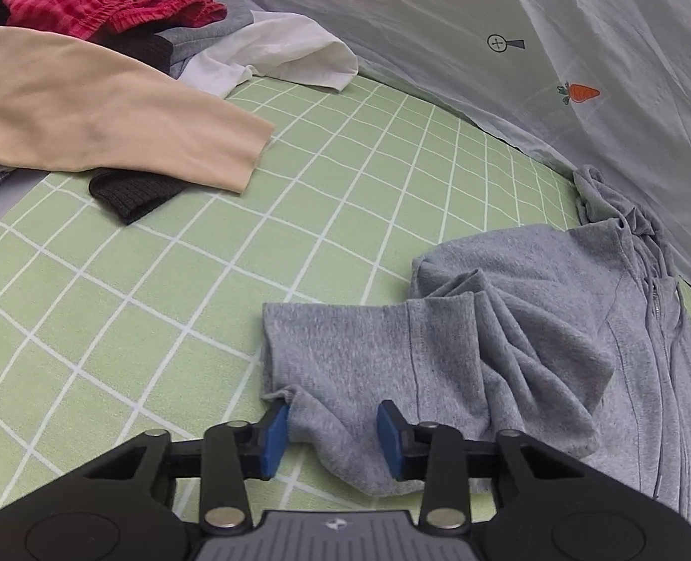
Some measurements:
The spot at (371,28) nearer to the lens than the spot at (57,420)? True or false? False
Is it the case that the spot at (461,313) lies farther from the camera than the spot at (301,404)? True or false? True
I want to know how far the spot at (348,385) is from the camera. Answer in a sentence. The estimated depth of the spot at (348,385) from the camera is 0.161 m.
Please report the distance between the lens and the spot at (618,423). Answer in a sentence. Seen from the camera, the spot at (618,423) lies at a depth of 0.206 m.
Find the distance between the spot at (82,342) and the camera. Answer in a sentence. Looking through the camera, the spot at (82,342) is about 0.149 m away.
